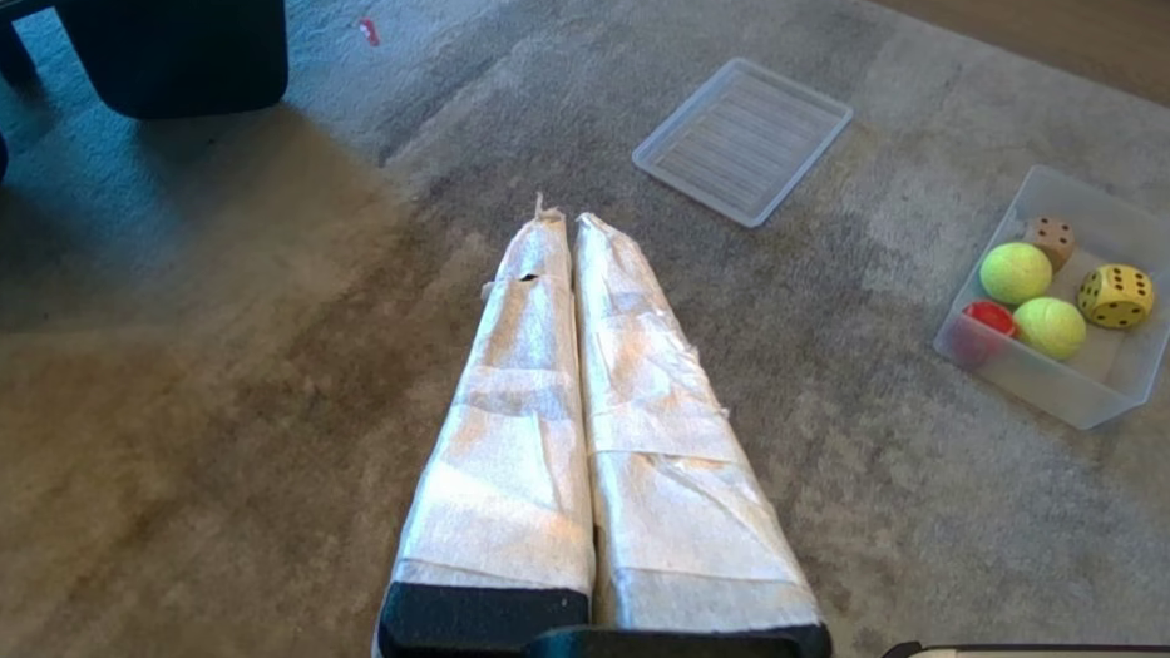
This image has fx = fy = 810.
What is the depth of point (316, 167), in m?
1.03
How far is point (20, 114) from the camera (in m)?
1.10
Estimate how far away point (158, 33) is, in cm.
98.1
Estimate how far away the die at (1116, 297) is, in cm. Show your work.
Real span ~ 6.8 cm
Endpoints: (1116, 265), (1116, 329)
Span in pixels = 329 - 265 = 64 px
Depth = focal length * real span / span in pixels = 810 * 6.8 / 64 = 86.1 cm
